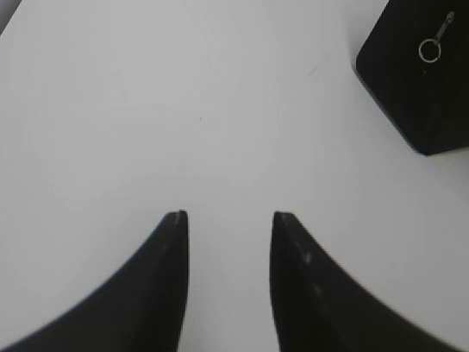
Q: What forward advance puts the fingertips level with the zipper located at (435, 42)?
A: Close to 29.4 cm.
Q: Say the move that gets the fingers lined up with the zipper located at (435, 42).
A: Shift it 19.2 cm to the right and 0.7 cm up.
